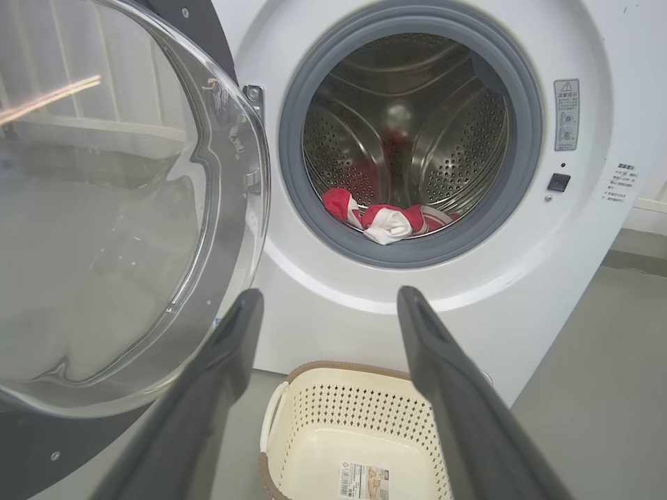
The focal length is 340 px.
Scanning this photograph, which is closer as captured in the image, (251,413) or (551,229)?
(551,229)

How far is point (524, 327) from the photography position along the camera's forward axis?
51.9cm

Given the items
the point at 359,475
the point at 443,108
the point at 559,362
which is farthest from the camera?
the point at 559,362

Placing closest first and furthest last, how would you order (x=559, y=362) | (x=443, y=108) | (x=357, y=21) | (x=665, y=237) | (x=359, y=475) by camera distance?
(x=357, y=21)
(x=359, y=475)
(x=443, y=108)
(x=559, y=362)
(x=665, y=237)

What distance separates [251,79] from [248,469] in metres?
0.563

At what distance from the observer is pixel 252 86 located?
0.406m

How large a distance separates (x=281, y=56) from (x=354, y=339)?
1.446ft

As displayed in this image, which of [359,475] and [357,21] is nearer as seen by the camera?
[357,21]

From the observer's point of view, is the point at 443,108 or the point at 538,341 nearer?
the point at 538,341

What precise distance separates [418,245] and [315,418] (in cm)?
34.6

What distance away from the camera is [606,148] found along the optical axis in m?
0.378

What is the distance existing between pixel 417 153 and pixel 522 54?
345 millimetres

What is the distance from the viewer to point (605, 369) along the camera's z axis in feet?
2.527

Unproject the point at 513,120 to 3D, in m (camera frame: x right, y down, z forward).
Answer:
(0.215, -0.155, 0.401)

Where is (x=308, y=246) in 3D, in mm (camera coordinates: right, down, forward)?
(-39, -4, 522)

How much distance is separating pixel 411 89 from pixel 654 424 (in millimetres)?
820

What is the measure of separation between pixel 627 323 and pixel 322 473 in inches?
36.28

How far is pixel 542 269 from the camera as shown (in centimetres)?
46.4

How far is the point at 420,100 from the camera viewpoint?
2.132 ft

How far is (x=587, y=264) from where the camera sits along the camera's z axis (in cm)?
45.1

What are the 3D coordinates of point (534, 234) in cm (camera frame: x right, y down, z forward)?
(27.2, -2.1, 45.9)

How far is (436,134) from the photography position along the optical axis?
0.671 m

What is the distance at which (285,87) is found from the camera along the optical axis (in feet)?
1.335
